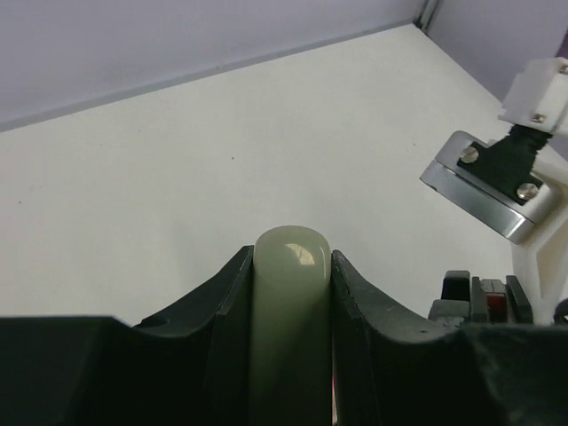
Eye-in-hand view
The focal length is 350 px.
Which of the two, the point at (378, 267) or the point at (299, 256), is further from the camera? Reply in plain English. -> It would be the point at (378, 267).
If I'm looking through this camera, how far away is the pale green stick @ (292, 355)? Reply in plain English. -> 10.7 centimetres from the camera.
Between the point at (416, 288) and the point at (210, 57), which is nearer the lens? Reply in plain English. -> That would be the point at (416, 288).
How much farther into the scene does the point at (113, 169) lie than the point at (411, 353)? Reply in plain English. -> Roughly 38.7 centimetres farther from the camera.
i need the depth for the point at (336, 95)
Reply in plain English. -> Roughly 53.5 centimetres.
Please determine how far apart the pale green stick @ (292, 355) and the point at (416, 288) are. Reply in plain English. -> Looks like 31.0 centimetres.
